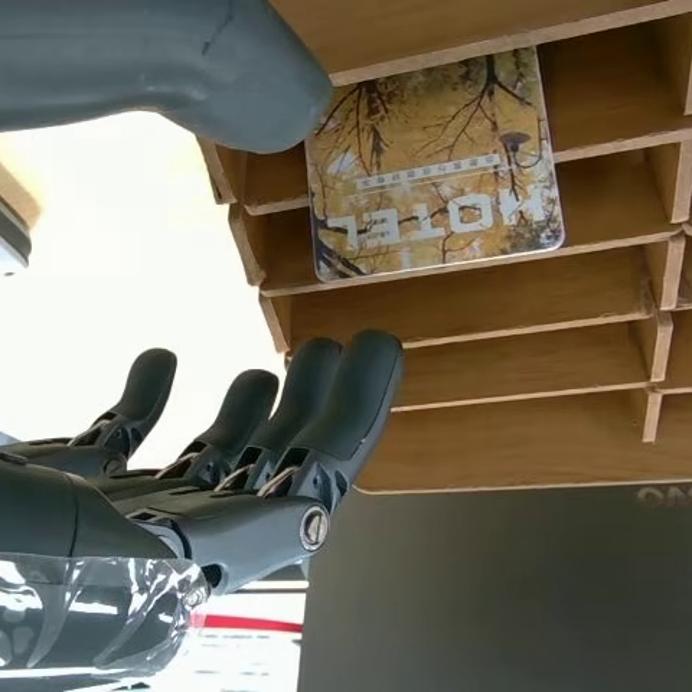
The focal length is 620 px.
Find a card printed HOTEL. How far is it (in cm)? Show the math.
Position in the image: (433, 162)
Opposite edges: (308, 185), (549, 147)
Size in pixels = sqrt((549 - 308)**2 + (185 - 147)**2) = 244 px
True size ~ 5.3 cm
Distance from the camera = focal length * true size / size in pixels = 620 * 5.3 / 244 = 13.5 cm
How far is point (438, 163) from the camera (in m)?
0.14
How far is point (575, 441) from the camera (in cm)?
19.8
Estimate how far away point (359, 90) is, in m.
0.15
